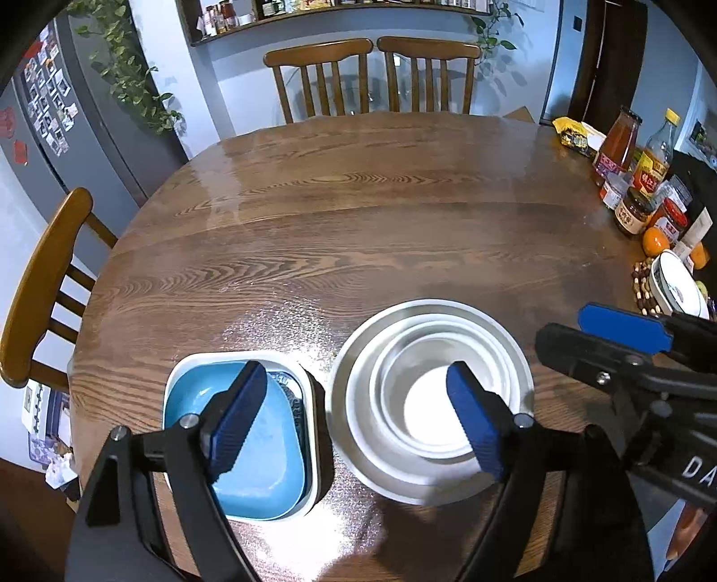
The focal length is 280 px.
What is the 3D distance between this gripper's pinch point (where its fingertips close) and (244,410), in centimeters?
6.0

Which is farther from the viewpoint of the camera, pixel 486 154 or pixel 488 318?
pixel 486 154

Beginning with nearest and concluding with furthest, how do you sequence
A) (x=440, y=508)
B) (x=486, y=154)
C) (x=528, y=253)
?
1. (x=440, y=508)
2. (x=528, y=253)
3. (x=486, y=154)

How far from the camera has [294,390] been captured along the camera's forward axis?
212mm

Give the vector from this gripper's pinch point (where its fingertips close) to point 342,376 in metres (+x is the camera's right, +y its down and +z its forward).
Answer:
(-0.011, 0.020, 0.043)

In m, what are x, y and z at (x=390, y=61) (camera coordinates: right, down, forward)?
(0.124, -0.929, 0.804)

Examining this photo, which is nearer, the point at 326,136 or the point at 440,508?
the point at 440,508

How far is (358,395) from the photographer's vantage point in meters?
0.16

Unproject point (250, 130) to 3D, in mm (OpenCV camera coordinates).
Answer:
(-596, -883, 1218)

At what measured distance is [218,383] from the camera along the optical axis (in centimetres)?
21.2

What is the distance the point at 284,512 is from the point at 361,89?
49.14 inches

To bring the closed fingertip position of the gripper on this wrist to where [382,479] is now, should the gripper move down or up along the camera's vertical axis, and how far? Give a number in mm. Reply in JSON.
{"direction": "down", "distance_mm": 78}

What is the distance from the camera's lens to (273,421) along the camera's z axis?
0.19m

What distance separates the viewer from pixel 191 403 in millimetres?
204

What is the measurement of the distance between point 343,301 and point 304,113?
1.20 meters

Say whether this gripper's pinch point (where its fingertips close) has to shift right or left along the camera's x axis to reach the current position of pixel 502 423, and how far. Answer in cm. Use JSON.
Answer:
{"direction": "right", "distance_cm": 4.6}

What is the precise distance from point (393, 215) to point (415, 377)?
0.657 feet

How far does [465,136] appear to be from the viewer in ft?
1.43

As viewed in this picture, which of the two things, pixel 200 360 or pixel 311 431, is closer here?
pixel 311 431

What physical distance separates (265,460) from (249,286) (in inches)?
7.19

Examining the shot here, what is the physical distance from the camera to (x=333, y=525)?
0.16 m

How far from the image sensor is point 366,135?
0.45 metres

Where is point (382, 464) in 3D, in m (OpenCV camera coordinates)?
(0.014, 0.103, 0.143)

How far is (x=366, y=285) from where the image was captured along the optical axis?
0.28 metres

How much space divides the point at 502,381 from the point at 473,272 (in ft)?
0.47

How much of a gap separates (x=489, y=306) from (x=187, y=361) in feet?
0.96

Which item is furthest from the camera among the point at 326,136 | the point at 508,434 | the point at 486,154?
the point at 326,136
